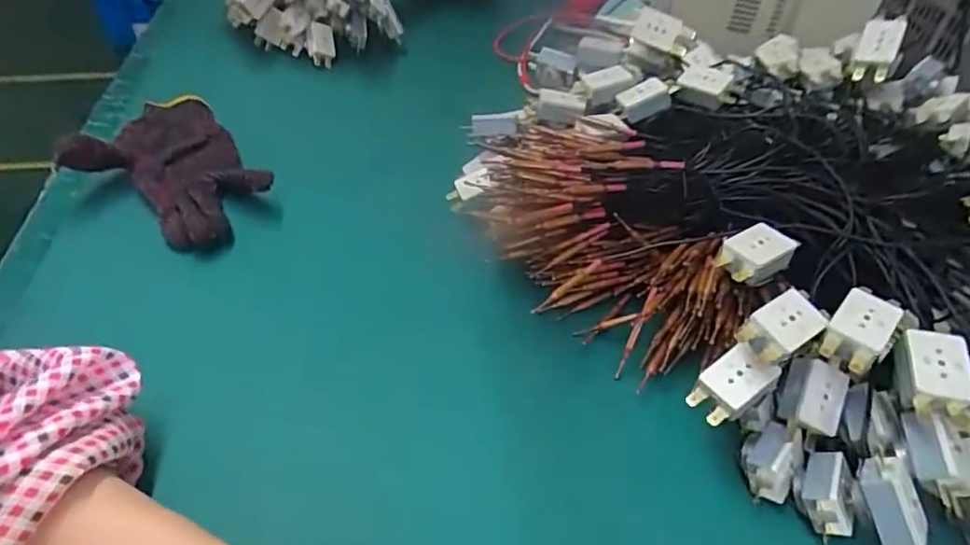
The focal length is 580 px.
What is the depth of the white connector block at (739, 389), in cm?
33.3
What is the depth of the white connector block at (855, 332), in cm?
31.6
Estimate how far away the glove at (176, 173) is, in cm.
48.3
